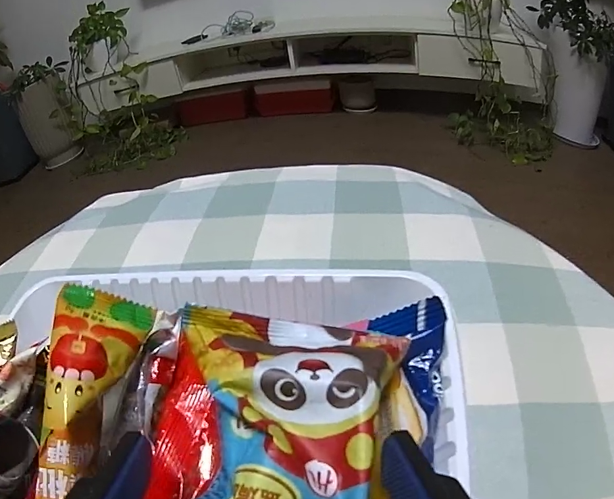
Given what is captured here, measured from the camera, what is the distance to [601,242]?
1.014 metres

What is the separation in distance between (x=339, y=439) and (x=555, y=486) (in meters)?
0.130

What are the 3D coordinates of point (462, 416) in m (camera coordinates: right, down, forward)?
(0.068, 0.068, 0.152)

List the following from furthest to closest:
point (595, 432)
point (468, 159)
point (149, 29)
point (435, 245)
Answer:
point (149, 29)
point (468, 159)
point (435, 245)
point (595, 432)

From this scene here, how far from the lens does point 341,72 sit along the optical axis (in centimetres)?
162.0

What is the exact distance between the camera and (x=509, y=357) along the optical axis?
20.6 cm

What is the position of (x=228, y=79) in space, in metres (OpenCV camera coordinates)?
(-0.335, -0.791, 1.702)

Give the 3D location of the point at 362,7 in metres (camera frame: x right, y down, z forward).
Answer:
(0.285, -1.170, 1.661)

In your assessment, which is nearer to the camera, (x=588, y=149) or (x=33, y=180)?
(x=588, y=149)

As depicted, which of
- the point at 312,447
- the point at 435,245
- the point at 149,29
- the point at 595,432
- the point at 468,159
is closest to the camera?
the point at 312,447

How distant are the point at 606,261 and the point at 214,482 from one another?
125.0 centimetres

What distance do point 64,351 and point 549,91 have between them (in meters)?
1.953

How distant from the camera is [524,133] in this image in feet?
4.804

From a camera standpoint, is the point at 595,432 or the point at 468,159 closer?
the point at 595,432

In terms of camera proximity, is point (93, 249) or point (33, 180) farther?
point (33, 180)

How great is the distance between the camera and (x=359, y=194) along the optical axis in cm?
35.5

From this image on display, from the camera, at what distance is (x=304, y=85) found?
1755 millimetres

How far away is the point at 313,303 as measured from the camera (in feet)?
0.764

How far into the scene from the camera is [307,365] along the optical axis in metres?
0.129

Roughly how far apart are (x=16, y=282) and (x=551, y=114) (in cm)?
199.1

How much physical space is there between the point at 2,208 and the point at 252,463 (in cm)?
229.3

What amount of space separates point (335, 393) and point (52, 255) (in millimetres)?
350

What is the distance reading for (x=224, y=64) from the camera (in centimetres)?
182.4
